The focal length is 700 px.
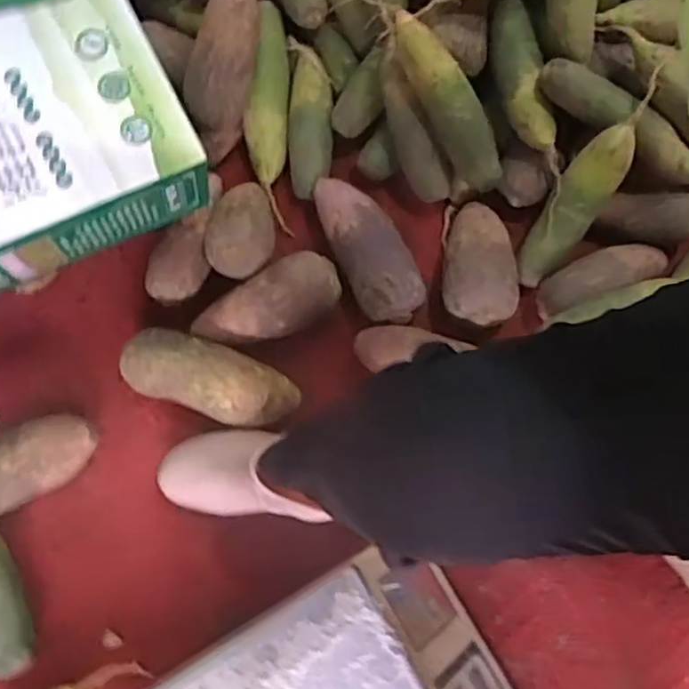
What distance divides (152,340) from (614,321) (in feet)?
1.62

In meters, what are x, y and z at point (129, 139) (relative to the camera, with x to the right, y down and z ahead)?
(-0.195, -0.188, 0.641)

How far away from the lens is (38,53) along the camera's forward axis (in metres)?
0.64

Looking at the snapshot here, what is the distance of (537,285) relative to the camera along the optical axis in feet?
2.62

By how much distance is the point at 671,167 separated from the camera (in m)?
0.74

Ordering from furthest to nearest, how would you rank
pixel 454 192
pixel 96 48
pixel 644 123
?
pixel 454 192
pixel 644 123
pixel 96 48

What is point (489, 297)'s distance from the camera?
758 mm

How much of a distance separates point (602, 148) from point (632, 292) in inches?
6.19

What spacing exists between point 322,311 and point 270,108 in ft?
0.83

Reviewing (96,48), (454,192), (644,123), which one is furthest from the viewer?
(454,192)

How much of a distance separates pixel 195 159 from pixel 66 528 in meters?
0.41

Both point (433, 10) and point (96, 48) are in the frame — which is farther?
point (433, 10)

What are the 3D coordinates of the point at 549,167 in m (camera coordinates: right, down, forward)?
(0.235, -0.203, 0.775)

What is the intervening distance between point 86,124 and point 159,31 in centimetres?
23.0

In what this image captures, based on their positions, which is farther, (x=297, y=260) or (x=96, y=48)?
(x=297, y=260)

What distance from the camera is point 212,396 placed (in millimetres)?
751

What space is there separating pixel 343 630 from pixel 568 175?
0.51 m

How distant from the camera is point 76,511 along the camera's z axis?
77.8 cm

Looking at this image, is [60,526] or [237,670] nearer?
[237,670]

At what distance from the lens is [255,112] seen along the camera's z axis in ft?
2.77

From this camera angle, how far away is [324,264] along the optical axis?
2.618ft

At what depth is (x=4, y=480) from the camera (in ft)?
2.45

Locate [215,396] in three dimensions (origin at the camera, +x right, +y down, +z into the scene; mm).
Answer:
(-134, 54, 750)
